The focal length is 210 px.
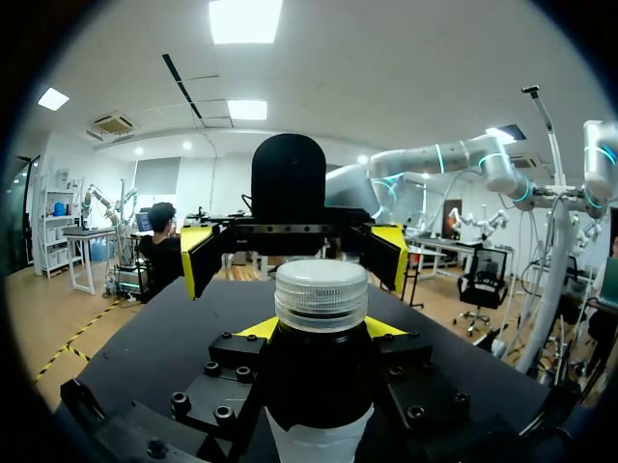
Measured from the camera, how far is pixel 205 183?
4355 mm

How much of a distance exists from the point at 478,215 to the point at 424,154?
5.448 meters

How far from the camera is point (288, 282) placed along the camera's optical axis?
8.2 cm

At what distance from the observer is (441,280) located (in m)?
3.719

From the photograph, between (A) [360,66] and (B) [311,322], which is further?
(A) [360,66]

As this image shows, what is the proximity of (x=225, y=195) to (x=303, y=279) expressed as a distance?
5.035 meters

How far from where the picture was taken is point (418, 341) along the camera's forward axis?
0.076 m

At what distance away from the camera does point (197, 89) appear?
1710 millimetres

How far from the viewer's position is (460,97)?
155.1 centimetres

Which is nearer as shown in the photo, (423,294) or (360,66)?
(360,66)

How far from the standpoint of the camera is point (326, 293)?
7.8 cm

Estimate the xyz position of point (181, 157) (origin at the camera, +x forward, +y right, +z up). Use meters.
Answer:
(3.964, -3.320, 1.992)

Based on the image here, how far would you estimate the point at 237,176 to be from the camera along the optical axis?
448.3 centimetres

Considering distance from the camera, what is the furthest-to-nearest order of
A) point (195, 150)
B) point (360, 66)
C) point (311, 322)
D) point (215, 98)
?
point (195, 150), point (215, 98), point (360, 66), point (311, 322)

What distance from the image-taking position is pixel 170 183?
13.071ft

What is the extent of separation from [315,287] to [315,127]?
3.765 metres

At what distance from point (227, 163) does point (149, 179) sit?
2165mm

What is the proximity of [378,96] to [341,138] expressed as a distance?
5.401ft

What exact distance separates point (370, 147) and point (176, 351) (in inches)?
177.98

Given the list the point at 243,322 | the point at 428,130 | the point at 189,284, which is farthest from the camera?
the point at 428,130

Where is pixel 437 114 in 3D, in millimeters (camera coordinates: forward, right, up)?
(2073, 1689, 1720)

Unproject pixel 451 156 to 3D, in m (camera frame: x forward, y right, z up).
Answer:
(0.496, 0.420, 0.253)

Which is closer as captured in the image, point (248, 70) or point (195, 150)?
point (248, 70)
